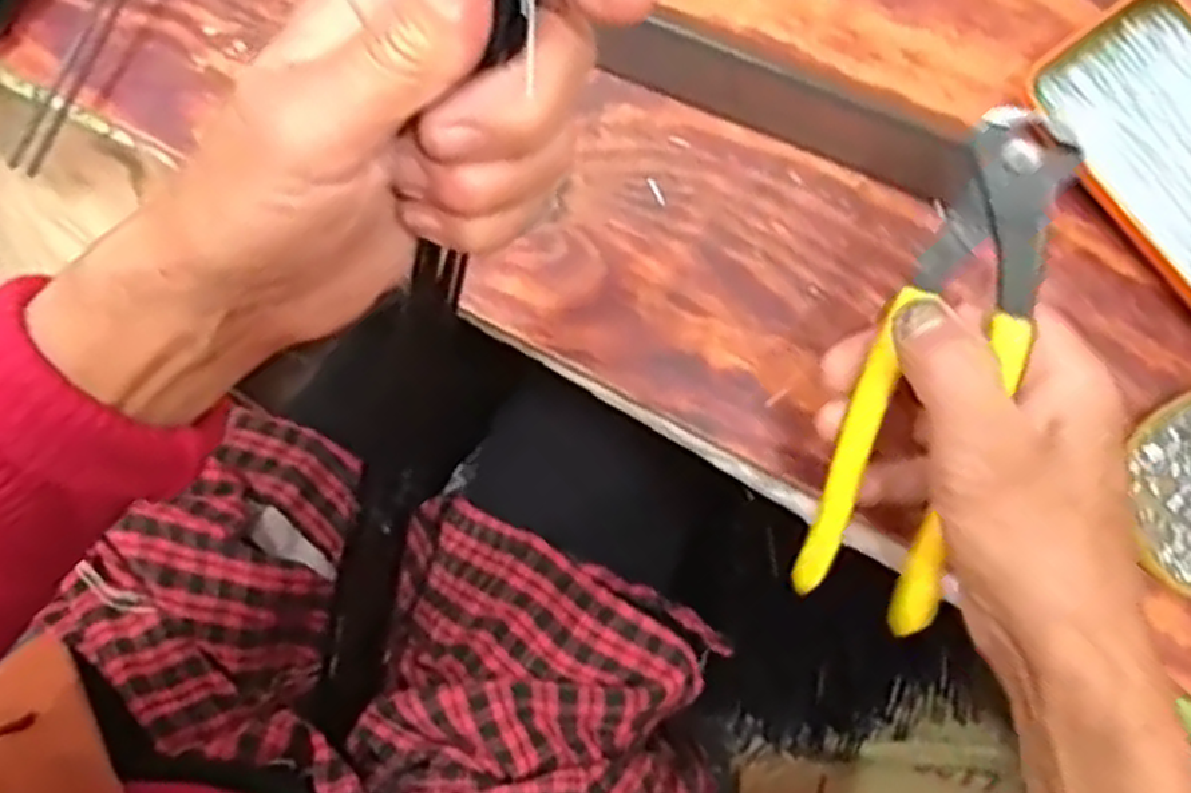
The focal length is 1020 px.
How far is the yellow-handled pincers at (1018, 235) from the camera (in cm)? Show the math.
Edges: (1067, 135), (890, 630)
Actual size: about 16.9 cm
Size in pixels = sqrt((1067 - 890)^2 + (630 - 135)^2) = 526 px
Depth = focal length * actual size / size in pixels = 1020 * 16.9 / 526 = 32.8 cm
